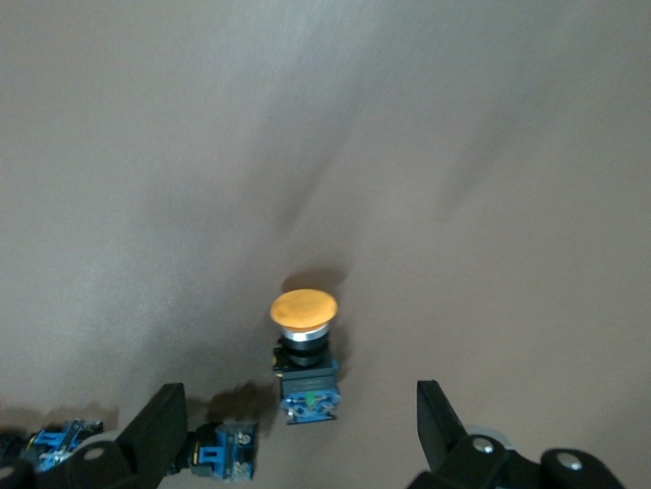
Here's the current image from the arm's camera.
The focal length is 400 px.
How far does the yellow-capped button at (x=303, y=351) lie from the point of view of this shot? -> Around 23.3 centimetres
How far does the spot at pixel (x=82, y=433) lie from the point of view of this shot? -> Around 25.1 centimetres
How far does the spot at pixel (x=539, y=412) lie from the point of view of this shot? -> Around 30.6 centimetres
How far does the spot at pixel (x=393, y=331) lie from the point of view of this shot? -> Around 26.9 centimetres
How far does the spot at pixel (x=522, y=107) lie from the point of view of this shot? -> Around 23.4 centimetres
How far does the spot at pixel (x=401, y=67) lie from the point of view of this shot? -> Around 21.9 centimetres
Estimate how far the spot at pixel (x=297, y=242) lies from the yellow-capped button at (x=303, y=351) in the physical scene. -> Around 6.5 centimetres
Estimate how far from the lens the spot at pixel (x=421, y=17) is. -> Around 21.3 centimetres
